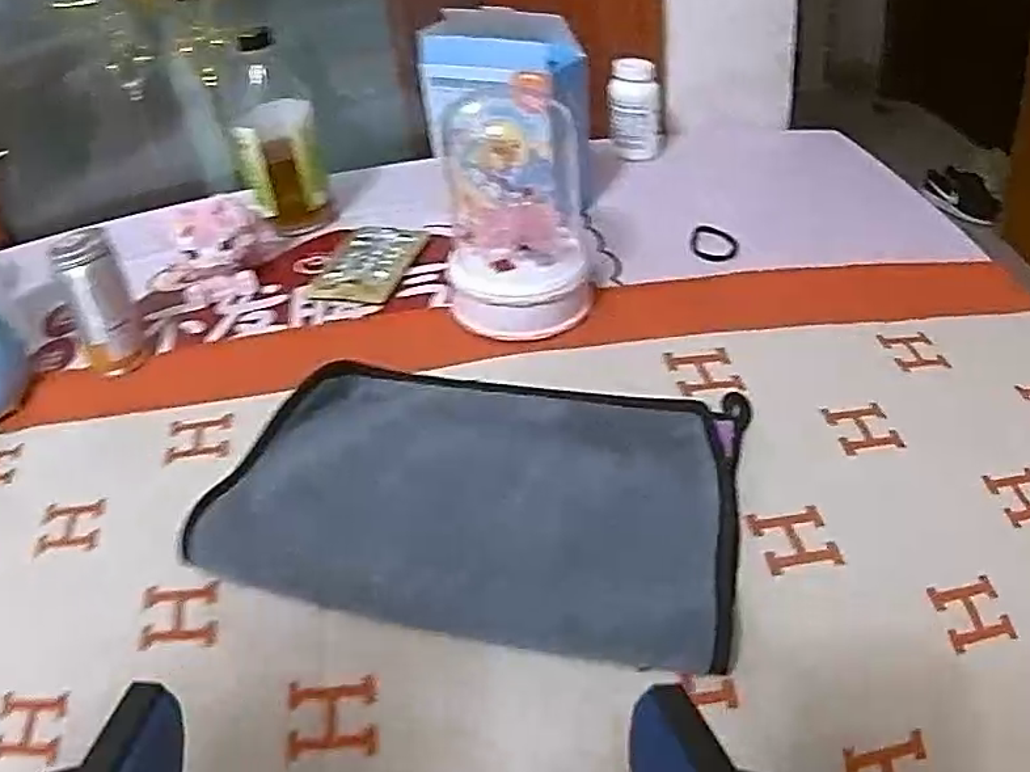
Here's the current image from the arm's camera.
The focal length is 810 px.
### Report the longest visible dimension of the grey towel. [m]
0.310 m

### How far does the camera sit from the grey towel in m?
0.444 m

